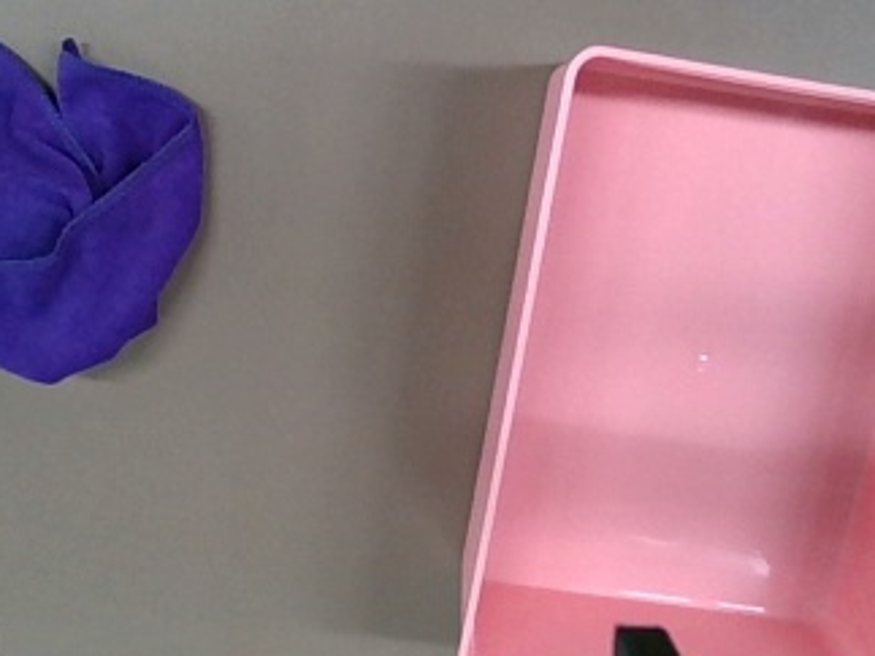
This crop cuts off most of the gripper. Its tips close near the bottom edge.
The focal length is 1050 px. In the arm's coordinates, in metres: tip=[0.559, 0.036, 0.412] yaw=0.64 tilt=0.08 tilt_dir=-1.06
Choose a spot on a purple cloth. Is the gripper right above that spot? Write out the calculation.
Purple cloth: at (47, 207)
Where the gripper would land: (363, 227)
Error right in the picture ≈ -0.163 m
Error up in the picture ≈ 0.018 m
Picture right, in the arm's axes = (cos(yaw), sin(yaw)) = (cos(0.64), sin(0.64)) = (0.802, 0.597)
Picture up, in the arm's axes = (-sin(yaw), cos(yaw)) = (-0.597, 0.802)
Move = error right · picture right + error up · picture up = -0.163 · (0.802, 0.597) + 0.018 · (-0.597, 0.802) = (-0.141, -0.083) m
Target = tip + move = (0.559, 0.036) + (-0.141, -0.083) = (0.418, -0.047) m
Distance to move = √((-0.141)² + (-0.083)²) = 0.164 m
Lined up (within 0.02 m)? 0.164 ≥ 0.02, so no
